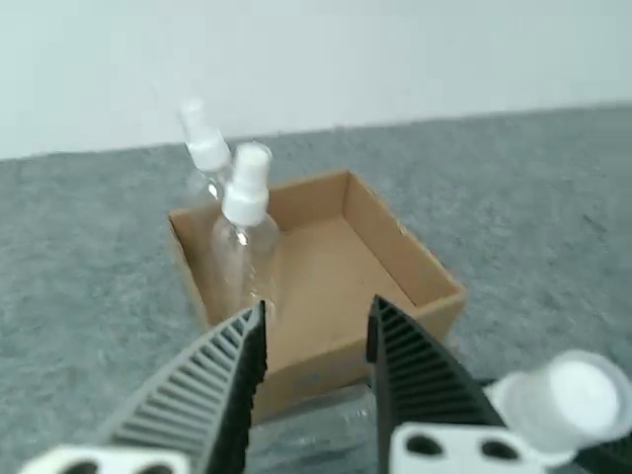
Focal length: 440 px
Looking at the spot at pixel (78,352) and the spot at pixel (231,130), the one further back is the spot at pixel (231,130).
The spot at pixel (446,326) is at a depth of 0.343 m.
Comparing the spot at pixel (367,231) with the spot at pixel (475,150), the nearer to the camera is the spot at pixel (367,231).
